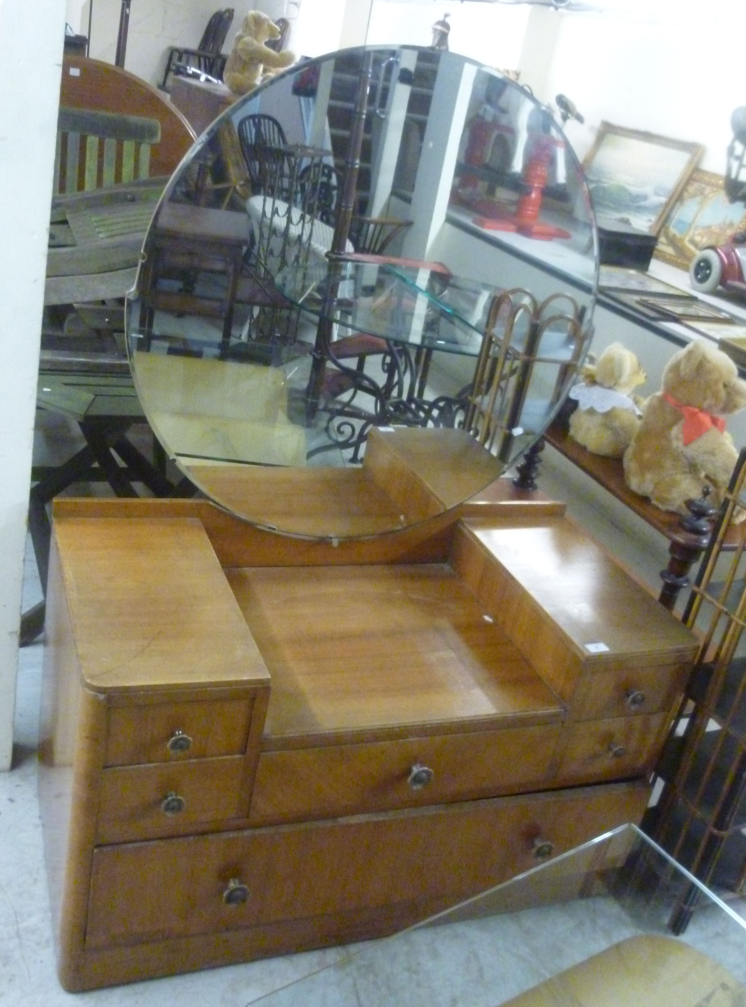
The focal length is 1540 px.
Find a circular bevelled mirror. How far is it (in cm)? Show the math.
Position in the image: (365, 293)
Edge pixels: (220, 502), (510, 84)
Size in the image = sqrt((510 - 220)^2 + (502 - 84)^2) = 509 px
True size: about 84.6 cm
Distance from the camera = focal length * true size / size in the image = 1540 * 84.6 / 509 = 256.0 cm
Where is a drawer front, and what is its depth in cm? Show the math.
Position in the image: (340, 864)
Edge pixels: (90, 904), (642, 808)
Size in the image = sqrt((642 - 90)^2 + (904 - 808)^2) = 560 px
True size: about 86.7 cm
Distance from the camera = focal length * true size / size in the image = 1540 * 86.7 / 560 = 238.4 cm
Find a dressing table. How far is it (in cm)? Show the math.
Position in the image: (337, 612)
Edge pixels: (252, 958), (457, 62)
Size in the image = sqrt((457 - 252)^2 + (958 - 62)^2) = 919 px
True size: about 146.2 cm
Distance from the camera = focal length * true size / size in the image = 1540 * 146.2 / 919 = 245.0 cm
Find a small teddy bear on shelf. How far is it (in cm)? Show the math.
Position in the image: (607, 403)
Edge pixels: (597, 453), (619, 343)
Size in the image = sqrt((619 - 597)^2 + (453 - 343)^2) = 112 px
True size: about 22.3 cm
Distance from the camera = focal length * true size / size in the image = 1540 * 22.3 / 112 = 306.6 cm
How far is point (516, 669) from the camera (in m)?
2.51
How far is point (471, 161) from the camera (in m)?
2.53
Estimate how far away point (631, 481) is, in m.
2.94
